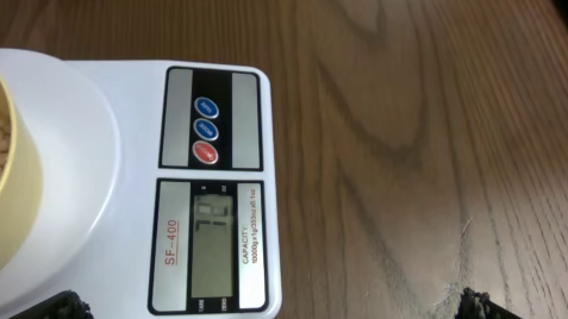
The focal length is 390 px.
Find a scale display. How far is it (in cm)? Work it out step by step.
Location: (208, 249)
Endpoints: (207, 180), (207, 312)
Apparent size = 312 − 180 = 132 px
Actual size ≈ 6.7 cm
Distance from the camera = focal length × actual size ÷ apparent size = 390 × 6.7 ÷ 132 = 19.8 cm
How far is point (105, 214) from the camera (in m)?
0.181
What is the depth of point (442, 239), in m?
0.219
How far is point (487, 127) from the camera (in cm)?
25.4
